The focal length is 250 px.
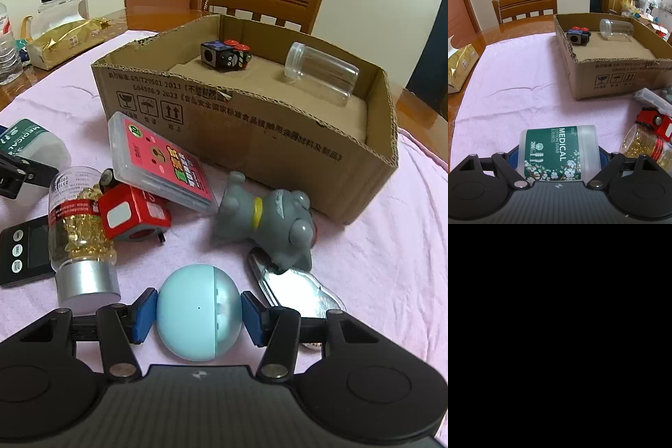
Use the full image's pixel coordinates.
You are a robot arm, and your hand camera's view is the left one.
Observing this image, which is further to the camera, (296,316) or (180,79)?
(180,79)

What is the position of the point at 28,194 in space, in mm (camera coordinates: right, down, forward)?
(-158, -27, 165)

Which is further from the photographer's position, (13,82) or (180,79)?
(13,82)

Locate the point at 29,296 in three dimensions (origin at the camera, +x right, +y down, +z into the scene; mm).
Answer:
(-143, 53, 144)

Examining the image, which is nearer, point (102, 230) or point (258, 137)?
point (102, 230)

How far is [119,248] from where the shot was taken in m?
0.172

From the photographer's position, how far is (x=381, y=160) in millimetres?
133

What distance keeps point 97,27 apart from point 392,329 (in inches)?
24.00

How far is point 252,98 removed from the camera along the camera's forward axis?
5.72 inches

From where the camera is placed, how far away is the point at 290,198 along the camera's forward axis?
16.1 cm

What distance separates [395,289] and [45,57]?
1.877 feet

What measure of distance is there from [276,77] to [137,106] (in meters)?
0.199

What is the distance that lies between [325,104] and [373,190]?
6.82 inches

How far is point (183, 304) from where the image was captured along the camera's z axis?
12.2cm

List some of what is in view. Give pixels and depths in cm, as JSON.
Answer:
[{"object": "capsule bottle", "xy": [81, 227], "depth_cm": 13.3}, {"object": "pink card case", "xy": [160, 161], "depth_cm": 15.4}, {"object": "light blue ball", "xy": [199, 311], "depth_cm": 12.0}, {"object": "black digital scale", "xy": [24, 251], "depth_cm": 15.2}, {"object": "red toy car", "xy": [132, 213], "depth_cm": 13.6}]

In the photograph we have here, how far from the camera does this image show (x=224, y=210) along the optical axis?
0.512ft

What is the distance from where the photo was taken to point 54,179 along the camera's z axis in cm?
15.0

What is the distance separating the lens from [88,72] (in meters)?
0.298
